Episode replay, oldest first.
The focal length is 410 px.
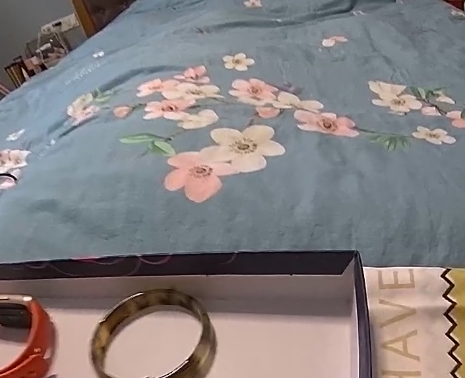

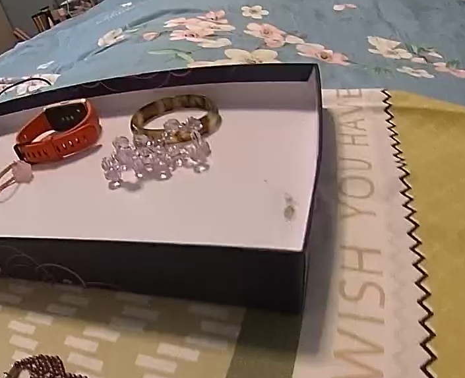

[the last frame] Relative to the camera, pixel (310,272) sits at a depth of 166 mm.
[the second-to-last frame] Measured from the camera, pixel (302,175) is 420 mm away.
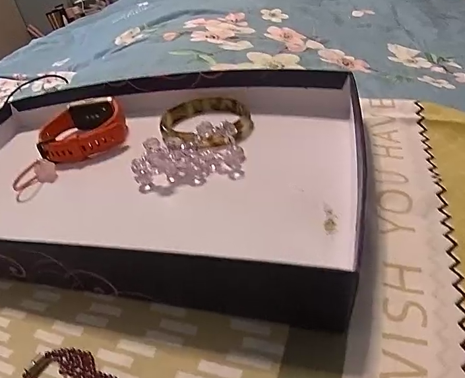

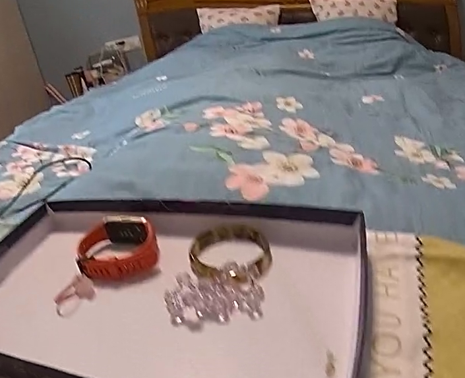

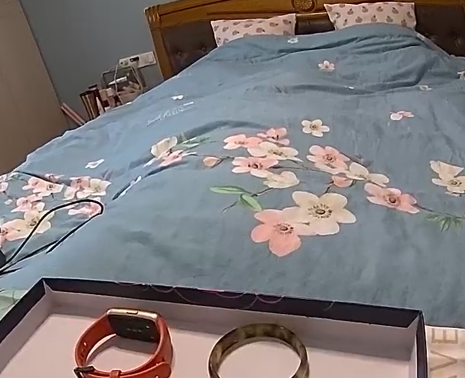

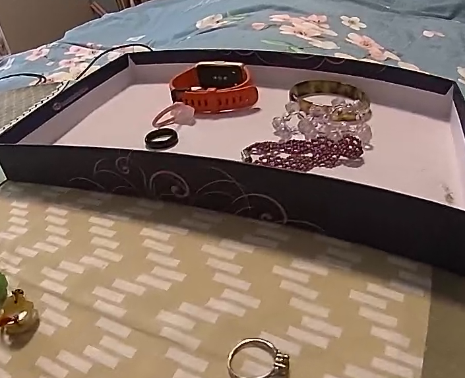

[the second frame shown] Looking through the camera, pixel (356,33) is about 790 mm away.
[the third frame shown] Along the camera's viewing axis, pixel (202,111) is 304 mm out.
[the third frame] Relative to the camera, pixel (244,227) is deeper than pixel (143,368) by 58 mm.
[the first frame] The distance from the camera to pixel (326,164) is 432 mm.
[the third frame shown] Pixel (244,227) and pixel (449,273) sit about 99 mm from each other.
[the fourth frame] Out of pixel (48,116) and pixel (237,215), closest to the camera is pixel (237,215).
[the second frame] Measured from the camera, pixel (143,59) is 588 mm away.
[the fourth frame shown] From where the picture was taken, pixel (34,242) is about 360 mm away.
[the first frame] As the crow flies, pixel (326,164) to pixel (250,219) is 117 mm.
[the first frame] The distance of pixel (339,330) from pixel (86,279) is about 139 mm.
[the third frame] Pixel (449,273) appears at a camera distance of 160 mm.
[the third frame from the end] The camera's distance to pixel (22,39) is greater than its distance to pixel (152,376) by 2376 mm.
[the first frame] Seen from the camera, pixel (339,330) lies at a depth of 179 mm.
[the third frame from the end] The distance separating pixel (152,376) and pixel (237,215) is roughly 156 mm.
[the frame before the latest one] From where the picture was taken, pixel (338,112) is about 966 mm away.
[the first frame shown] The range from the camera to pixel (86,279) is 213 mm.
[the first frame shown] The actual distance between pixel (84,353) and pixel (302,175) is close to 293 mm.
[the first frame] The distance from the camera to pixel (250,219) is 379 mm.
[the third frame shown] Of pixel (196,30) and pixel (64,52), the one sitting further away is pixel (64,52).
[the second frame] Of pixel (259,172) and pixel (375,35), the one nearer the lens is pixel (259,172).
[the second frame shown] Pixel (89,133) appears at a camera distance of 276 mm.
